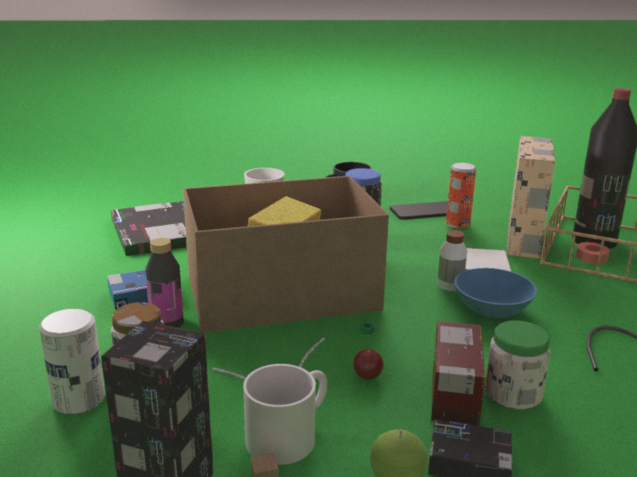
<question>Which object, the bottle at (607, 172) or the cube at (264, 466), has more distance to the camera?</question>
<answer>the bottle</answer>
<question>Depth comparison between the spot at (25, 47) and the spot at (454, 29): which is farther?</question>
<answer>the spot at (454, 29)</answer>
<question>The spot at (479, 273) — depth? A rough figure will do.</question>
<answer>119 cm</answer>
